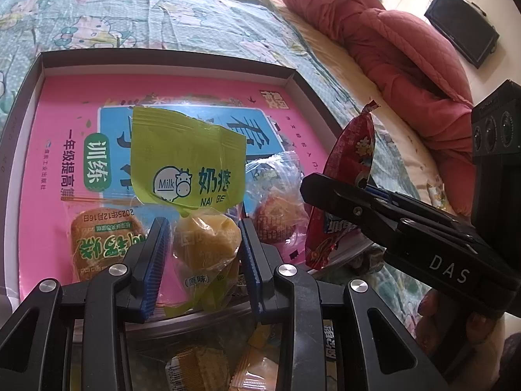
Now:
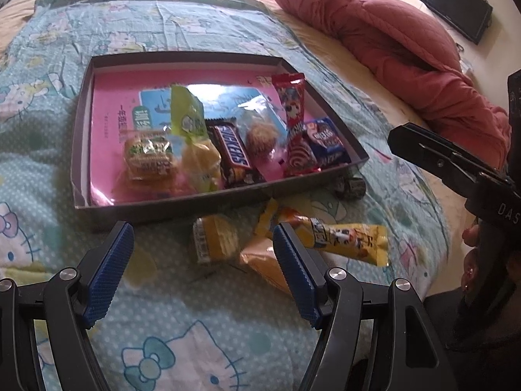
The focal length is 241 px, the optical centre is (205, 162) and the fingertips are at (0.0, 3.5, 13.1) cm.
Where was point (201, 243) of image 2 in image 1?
[177, 387]
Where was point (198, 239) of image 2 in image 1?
[173, 382]
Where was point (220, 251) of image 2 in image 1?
out of view
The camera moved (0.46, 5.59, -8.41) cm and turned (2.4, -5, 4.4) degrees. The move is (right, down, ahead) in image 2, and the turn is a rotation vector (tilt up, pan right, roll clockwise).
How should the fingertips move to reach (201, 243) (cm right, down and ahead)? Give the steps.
Same point in image 1: (177, 387)
Lens distortion: too large to triangulate
Depth ≈ 15.8 cm
Right of the camera ≈ -0.3 cm
Down from the camera ≈ 5.5 cm
Offset = (right, down, depth) - fingertips = (-0.3, 5.5, 15.8) - (0.0, 3.5, 13.1) = (-0.3, 2.0, 2.7) cm
Would closing now pinch that exact spot? no
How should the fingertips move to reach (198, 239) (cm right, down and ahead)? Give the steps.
Same point in image 1: (173, 382)
Lens distortion: too large to triangulate
Depth ≈ 15.9 cm
Right of the camera = (x - centre x) × depth / focal length = (198 - 205) × 15.9 / 241 = -0.5 cm
Down from the camera = (y - centre y) × depth / focal length = (239 - 162) × 15.9 / 241 = 5.1 cm
Offset = (right, down, depth) - fingertips = (-0.5, 5.1, 15.9) - (0.0, 3.5, 13.1) = (-0.5, 1.6, 2.8) cm
Would closing now pinch that exact spot? no
